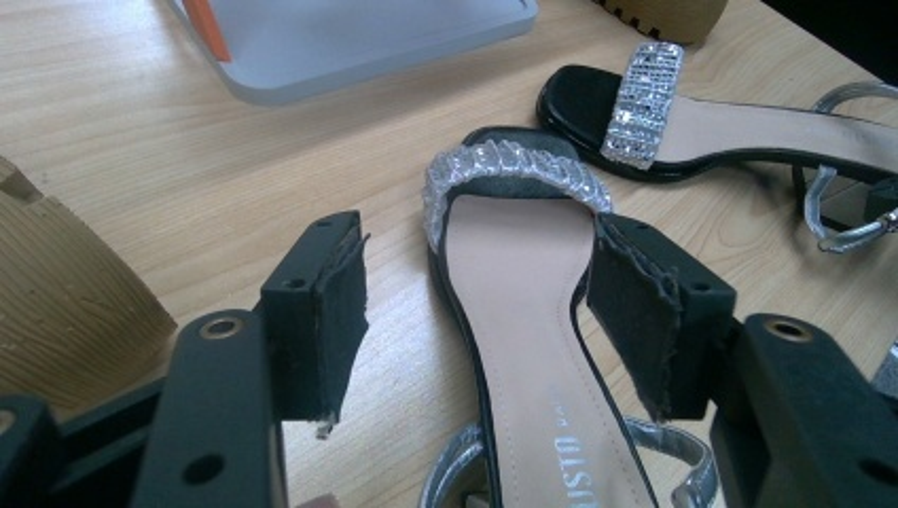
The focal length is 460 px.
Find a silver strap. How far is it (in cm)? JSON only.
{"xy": [647, 89], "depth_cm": 27.1}
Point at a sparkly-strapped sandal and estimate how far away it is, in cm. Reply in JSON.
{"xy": [515, 200], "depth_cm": 24.1}
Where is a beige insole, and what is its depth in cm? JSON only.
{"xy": [519, 240], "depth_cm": 22.9}
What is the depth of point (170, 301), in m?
0.19
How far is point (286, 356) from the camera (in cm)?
7.8
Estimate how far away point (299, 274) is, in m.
0.08
